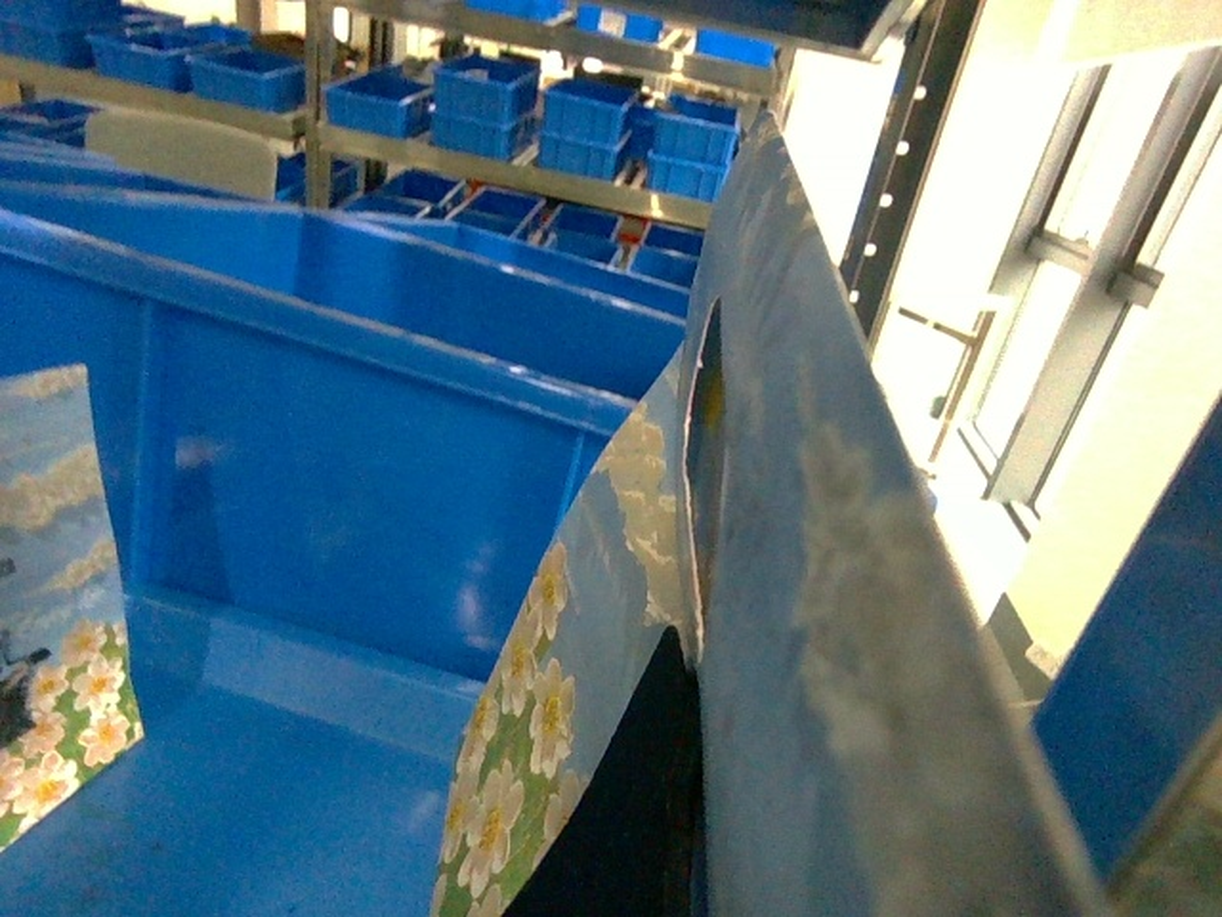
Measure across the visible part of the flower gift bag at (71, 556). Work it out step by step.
True span: about 15.8 cm
Edges: (71, 367), (71, 793)
Span in the image = 793 - 367 = 426 px
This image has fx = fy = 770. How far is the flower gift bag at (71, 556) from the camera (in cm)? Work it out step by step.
Depth = focal length * true span / span in the image = 770 * 15.8 / 426 = 28.6 cm
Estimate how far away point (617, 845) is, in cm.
6.3
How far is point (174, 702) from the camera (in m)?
0.33
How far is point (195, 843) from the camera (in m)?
0.28
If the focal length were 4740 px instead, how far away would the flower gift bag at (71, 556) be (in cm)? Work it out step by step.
Depth = focal length * true span / span in the image = 4740 * 15.8 / 426 = 175.8 cm
